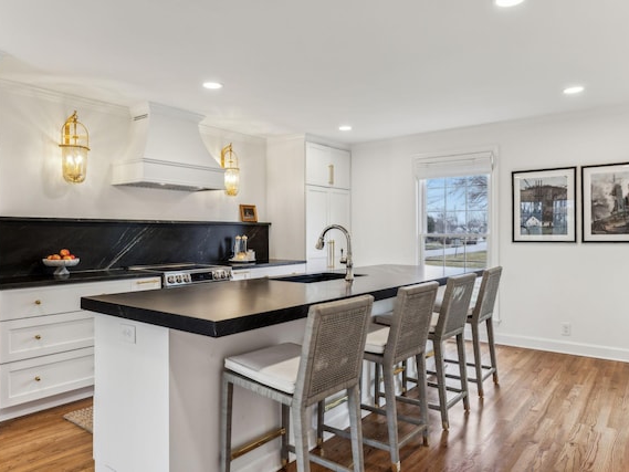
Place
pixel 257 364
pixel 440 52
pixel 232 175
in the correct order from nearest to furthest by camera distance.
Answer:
1. pixel 257 364
2. pixel 440 52
3. pixel 232 175

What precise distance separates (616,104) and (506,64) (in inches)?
72.7

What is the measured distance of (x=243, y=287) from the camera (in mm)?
2620

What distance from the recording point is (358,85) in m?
3.74

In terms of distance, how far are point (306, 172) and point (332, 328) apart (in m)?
3.93

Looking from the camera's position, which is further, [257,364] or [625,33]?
[625,33]

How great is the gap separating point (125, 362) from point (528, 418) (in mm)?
2555

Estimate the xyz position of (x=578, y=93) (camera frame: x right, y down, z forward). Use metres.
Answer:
(2.25, -1.22, 4.03)

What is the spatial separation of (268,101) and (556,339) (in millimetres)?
3732

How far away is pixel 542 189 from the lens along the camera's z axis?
4.85 meters

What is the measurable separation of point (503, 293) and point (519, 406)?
78.9 inches

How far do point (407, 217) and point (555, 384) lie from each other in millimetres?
2571

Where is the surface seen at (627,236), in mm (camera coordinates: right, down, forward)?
(2922, 0, 4423)

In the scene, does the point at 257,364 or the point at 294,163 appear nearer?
the point at 257,364

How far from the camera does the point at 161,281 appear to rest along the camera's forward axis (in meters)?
3.82

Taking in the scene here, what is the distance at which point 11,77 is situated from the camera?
3.47 m

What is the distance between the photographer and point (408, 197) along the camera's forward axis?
5782 millimetres

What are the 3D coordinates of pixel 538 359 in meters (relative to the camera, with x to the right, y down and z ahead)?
(2.15, 1.18, 4.51)

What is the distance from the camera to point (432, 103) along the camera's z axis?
4.28 metres

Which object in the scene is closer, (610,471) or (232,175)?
(610,471)

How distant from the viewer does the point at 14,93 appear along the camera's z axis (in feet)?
11.9

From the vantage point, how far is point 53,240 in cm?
385

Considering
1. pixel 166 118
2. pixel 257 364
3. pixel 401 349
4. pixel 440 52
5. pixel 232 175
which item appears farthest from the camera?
pixel 232 175
